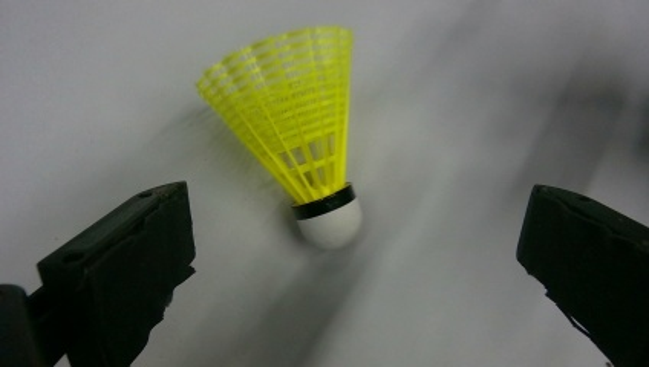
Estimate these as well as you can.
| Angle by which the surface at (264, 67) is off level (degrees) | 42° |
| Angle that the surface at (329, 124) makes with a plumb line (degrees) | 53° |
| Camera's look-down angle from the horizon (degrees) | 71° |
